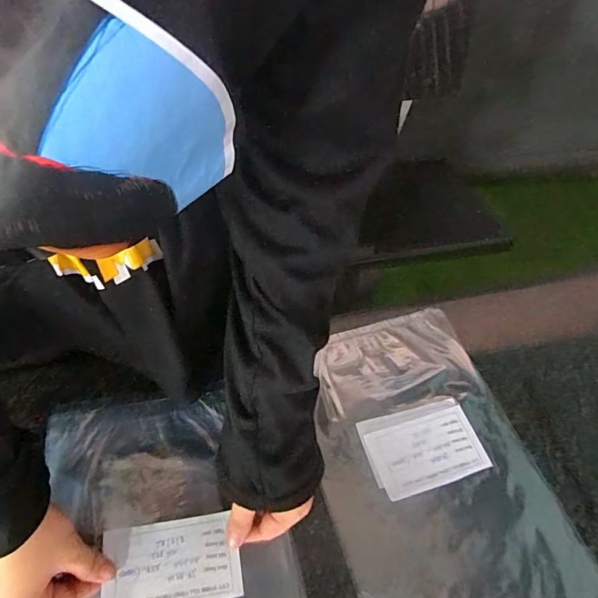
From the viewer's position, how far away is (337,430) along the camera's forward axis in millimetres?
426

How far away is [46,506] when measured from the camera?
11.15 inches

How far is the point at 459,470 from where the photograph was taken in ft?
1.41

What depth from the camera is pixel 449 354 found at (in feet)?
1.61

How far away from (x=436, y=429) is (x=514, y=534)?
9.9 centimetres

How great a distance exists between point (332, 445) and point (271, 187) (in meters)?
0.25

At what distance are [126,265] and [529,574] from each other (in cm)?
40.5

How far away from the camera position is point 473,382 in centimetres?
47.6

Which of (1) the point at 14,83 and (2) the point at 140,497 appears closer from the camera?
(1) the point at 14,83

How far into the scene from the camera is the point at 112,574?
1.073 feet

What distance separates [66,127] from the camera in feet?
0.35

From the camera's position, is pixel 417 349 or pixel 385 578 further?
pixel 417 349

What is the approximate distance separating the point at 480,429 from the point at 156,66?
0.45 meters

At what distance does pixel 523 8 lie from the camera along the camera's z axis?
103.7 cm

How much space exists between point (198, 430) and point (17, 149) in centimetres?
33.2

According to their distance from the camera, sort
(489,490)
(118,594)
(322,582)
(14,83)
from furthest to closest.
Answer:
(489,490) → (322,582) → (118,594) → (14,83)

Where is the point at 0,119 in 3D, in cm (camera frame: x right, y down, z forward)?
(-7.8, -4.7, 10.2)

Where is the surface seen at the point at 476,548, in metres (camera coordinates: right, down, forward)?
(0.144, 0.208, 0.404)

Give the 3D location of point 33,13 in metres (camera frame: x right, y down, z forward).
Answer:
(-0.063, -0.067, 0.091)

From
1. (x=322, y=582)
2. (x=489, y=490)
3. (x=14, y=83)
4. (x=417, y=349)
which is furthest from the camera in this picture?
(x=417, y=349)

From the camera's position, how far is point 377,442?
0.43 meters

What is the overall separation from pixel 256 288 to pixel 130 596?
0.25m

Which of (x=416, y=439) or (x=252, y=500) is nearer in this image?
(x=252, y=500)
